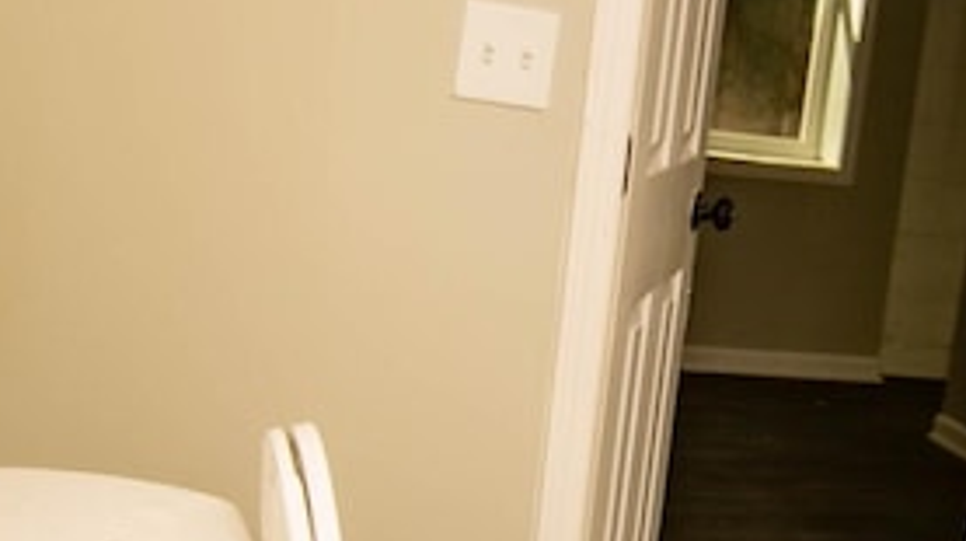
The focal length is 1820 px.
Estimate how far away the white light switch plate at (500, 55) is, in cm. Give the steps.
Endpoints: (515, 4), (499, 108)
Physical size ≈ 13.5 cm
Size in pixels = √((515 - 499)² + (108 - 4)²) = 105 px
Depth = focal length · physical size / size in pixels = 1820 · 13.5 / 105 = 234.0 cm
